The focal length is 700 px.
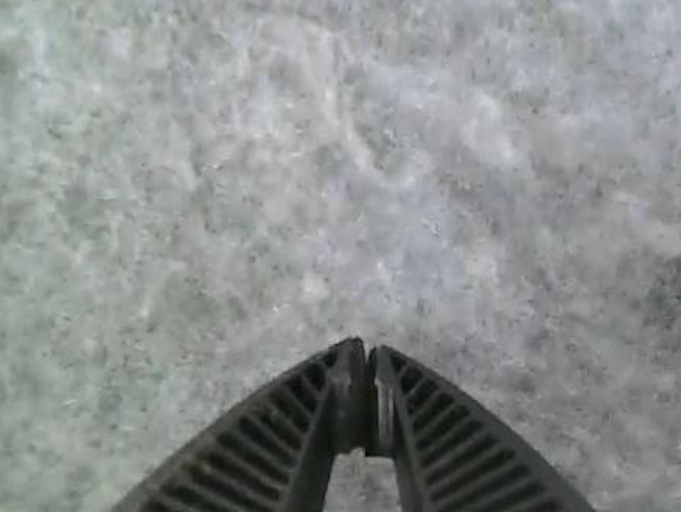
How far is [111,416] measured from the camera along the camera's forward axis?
134 millimetres

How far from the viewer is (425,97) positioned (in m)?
0.145

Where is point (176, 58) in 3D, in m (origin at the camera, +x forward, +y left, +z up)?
(0.140, 0.031, 0.038)

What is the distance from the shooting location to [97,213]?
0.136 metres

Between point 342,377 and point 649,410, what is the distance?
0.076 m

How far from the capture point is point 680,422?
0.146 m

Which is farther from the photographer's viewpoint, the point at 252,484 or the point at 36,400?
the point at 36,400

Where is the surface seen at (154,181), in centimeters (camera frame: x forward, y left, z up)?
(13.8, 3.5, 1.4)

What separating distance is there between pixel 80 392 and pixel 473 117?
9.3cm

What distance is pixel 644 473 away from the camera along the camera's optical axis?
0.475ft

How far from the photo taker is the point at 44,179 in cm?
13.5

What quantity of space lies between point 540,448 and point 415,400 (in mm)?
47

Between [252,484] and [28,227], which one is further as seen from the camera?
[28,227]

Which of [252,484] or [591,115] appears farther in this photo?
[591,115]

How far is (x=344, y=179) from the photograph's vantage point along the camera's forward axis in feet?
0.466

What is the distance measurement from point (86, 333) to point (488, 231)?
80mm

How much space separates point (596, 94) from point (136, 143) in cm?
9.7

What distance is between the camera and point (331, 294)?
5.52 inches

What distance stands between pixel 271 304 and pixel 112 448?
3.8 centimetres

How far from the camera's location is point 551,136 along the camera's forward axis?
0.485ft

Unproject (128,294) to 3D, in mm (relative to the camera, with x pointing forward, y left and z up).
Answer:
(136, 39, -7)
